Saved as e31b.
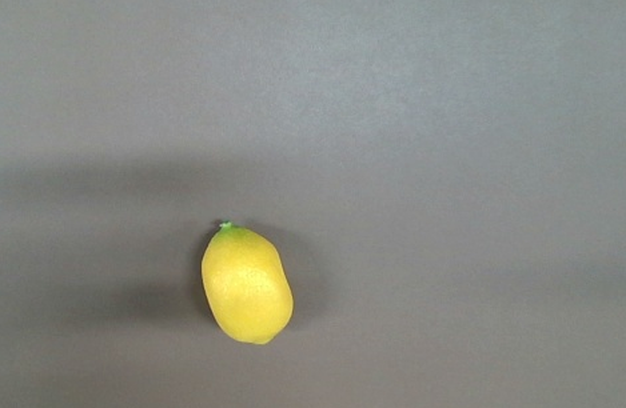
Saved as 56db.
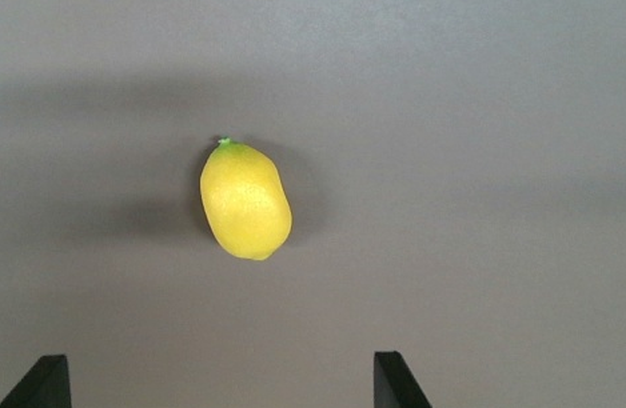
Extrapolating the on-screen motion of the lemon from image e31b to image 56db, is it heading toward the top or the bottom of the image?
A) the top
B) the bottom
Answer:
A
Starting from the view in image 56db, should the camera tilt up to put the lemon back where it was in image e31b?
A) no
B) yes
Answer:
B
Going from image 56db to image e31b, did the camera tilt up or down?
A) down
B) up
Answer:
B
